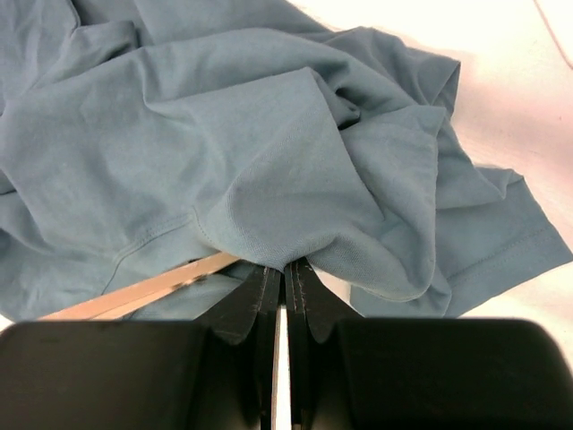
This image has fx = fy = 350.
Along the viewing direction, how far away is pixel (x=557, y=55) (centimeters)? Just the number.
21.0

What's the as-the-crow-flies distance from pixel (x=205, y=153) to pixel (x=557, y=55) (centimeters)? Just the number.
21.8

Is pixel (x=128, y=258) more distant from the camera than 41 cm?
no

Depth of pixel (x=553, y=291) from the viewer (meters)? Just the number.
0.234

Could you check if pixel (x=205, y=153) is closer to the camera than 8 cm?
no

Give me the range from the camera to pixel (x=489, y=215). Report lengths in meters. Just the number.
0.209

